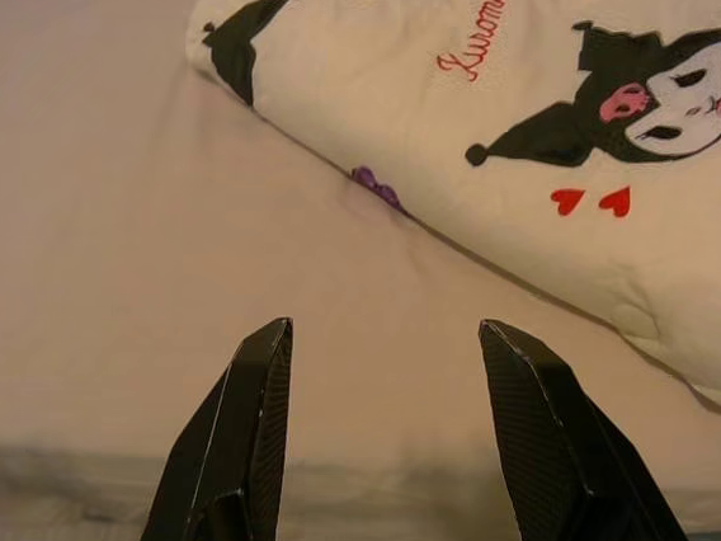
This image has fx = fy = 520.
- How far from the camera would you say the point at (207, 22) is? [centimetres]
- About 62.6 centimetres.
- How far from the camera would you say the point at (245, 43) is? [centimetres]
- About 53.7 centimetres.
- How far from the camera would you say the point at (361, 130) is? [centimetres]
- About 47.6 centimetres.
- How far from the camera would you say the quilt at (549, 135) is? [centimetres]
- About 41.2 centimetres.
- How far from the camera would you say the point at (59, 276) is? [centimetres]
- About 49.8 centimetres.
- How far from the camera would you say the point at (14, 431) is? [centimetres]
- About 42.2 centimetres.
